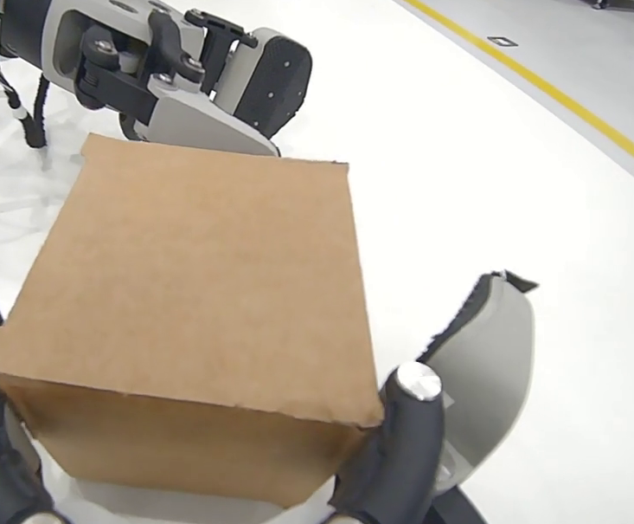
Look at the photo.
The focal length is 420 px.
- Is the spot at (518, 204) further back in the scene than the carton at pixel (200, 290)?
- yes
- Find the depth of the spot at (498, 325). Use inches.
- 3 inches
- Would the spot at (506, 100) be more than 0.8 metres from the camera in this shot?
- no
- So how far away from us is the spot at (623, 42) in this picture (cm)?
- 264 centimetres
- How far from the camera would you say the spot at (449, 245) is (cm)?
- 24 centimetres
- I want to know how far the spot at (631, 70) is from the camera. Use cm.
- 237 centimetres
